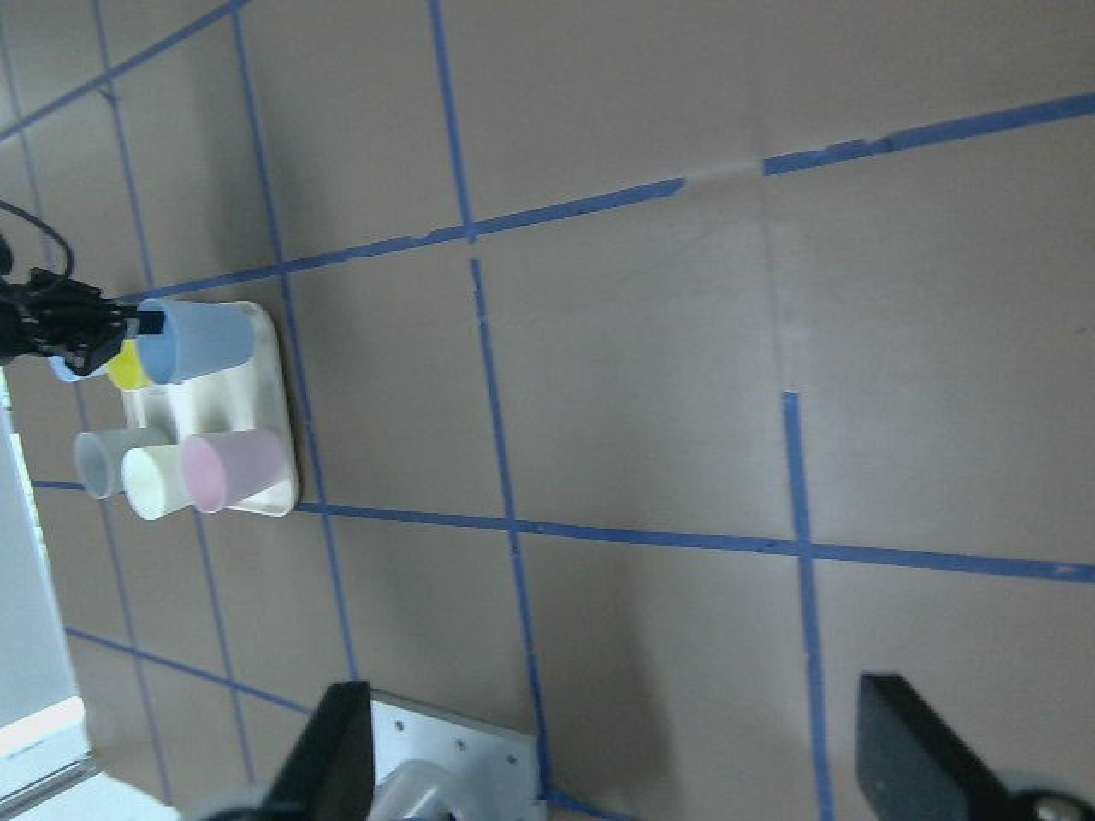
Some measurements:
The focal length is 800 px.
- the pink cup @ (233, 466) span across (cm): 6.8
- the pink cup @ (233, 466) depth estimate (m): 0.745
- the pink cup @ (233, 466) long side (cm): 9.9
